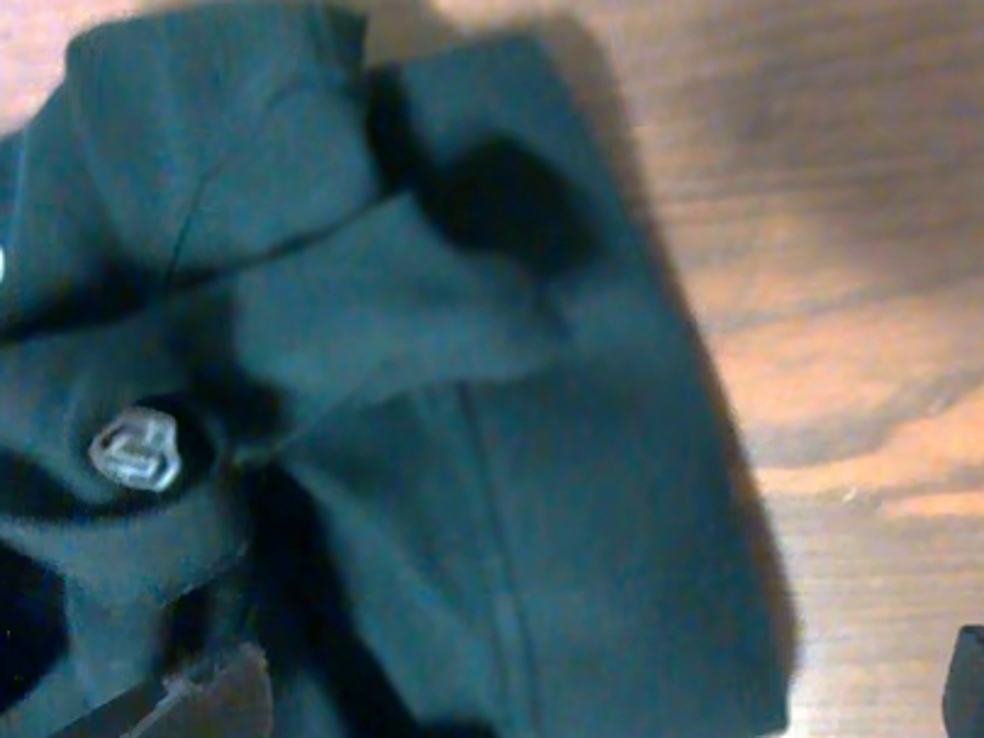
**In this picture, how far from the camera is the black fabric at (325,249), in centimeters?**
17.1 centimeters, roughly.

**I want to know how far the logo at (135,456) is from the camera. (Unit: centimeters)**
16.3 centimeters.

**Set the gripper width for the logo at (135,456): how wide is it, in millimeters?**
Around 17 millimeters, I'd say.

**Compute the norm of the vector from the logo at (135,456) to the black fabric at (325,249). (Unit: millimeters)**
About 58 millimeters apart.

